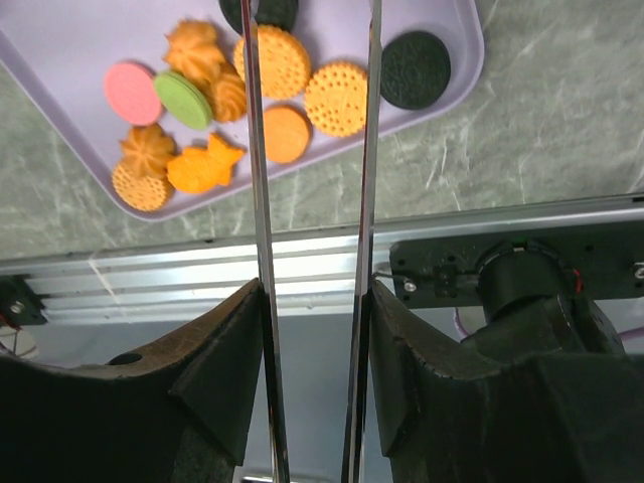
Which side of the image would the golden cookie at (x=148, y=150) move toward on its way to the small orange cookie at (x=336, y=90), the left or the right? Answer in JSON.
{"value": "right"}

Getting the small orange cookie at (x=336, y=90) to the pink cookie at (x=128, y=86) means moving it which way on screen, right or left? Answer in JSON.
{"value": "left"}

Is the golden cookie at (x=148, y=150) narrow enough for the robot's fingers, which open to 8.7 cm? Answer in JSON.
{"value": true}

